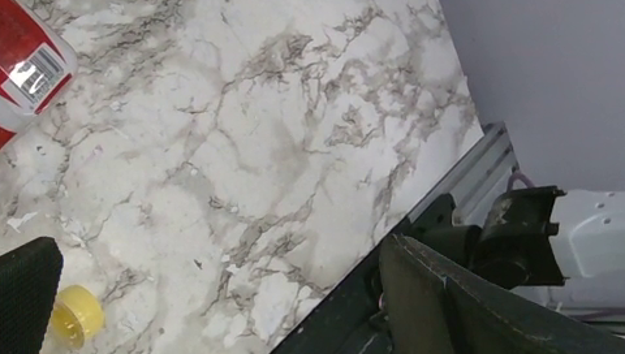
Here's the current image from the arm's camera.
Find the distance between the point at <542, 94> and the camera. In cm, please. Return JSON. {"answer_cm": 78.2}
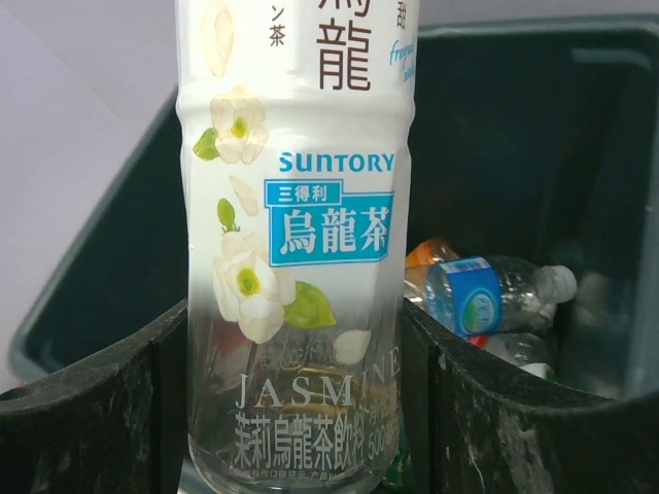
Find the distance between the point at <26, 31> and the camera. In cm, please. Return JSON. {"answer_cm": 65.6}
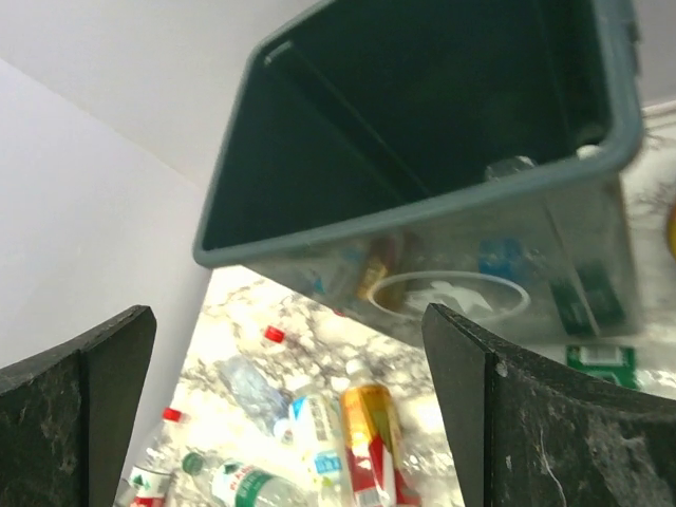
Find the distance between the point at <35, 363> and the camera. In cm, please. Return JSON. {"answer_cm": 8.9}
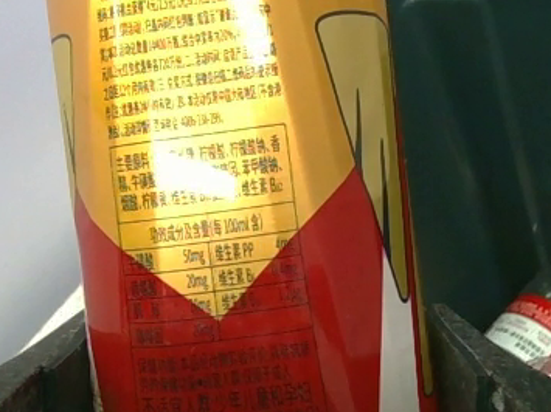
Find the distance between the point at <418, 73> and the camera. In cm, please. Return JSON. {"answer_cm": 32.8}
